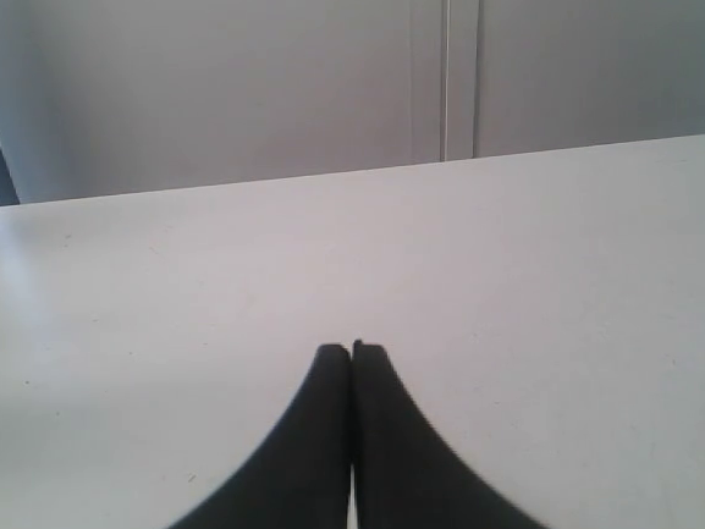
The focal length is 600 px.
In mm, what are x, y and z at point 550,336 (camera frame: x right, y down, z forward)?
(141, 51, 438)

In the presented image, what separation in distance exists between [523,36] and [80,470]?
0.973m

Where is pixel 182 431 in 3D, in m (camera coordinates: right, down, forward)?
(-0.104, 0.102, 0.377)

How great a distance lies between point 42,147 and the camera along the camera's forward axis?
1033 millimetres

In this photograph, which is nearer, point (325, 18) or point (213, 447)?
point (213, 447)

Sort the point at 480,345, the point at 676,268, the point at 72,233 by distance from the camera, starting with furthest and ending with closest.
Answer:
the point at 72,233 → the point at 676,268 → the point at 480,345

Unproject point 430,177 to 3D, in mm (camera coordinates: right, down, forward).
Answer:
(94, -104, 718)

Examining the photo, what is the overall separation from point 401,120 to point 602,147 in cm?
41.9

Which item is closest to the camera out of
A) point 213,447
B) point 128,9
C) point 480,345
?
point 213,447

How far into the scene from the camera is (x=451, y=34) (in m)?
1.036

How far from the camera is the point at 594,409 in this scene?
0.374 metres

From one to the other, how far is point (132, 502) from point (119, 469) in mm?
27

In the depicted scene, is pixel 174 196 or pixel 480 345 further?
pixel 174 196

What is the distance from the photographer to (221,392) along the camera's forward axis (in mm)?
405

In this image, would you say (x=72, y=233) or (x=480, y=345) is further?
(x=72, y=233)

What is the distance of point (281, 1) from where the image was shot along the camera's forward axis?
3.178 feet

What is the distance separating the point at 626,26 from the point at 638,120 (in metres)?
0.175

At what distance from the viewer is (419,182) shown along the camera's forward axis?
0.709 meters

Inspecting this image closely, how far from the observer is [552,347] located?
42.7cm

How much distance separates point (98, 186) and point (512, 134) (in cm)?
77.4

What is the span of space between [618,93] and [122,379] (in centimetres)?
100.4

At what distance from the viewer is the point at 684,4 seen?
40.44 inches

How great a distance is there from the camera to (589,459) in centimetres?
34.0
